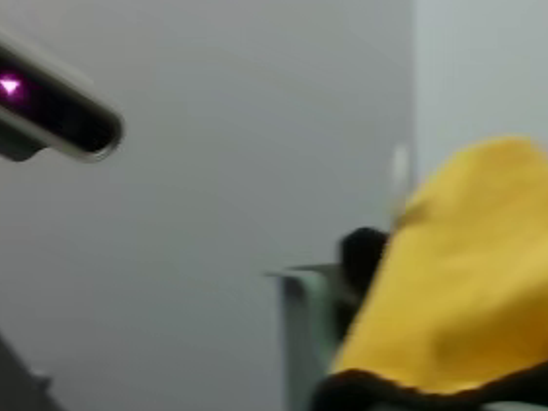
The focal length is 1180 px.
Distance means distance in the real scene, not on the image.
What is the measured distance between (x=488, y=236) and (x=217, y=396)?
406mm

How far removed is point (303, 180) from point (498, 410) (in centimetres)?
46.9

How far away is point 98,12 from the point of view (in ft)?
2.475

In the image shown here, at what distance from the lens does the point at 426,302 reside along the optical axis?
395mm

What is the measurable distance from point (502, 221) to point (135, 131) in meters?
0.380

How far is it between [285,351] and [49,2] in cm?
32.7

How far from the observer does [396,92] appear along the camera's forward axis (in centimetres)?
86.4

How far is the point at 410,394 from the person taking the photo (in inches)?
14.77

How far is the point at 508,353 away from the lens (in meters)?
0.388

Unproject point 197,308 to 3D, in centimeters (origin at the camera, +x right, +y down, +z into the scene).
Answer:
(-5.1, 6.9, 78.8)

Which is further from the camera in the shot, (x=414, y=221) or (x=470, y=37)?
(x=470, y=37)

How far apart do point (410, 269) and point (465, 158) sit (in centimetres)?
6.3

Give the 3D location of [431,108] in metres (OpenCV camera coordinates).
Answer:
(0.116, -0.072, 0.863)

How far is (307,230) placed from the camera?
82.8 cm

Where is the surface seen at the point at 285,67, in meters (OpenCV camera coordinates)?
(0.008, -0.095, 0.818)

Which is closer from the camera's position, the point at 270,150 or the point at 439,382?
the point at 439,382

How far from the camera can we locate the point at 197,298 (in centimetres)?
78.8

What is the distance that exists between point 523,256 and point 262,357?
41.7 cm

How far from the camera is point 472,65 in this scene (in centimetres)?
82.7

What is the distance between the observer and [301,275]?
1.587 ft
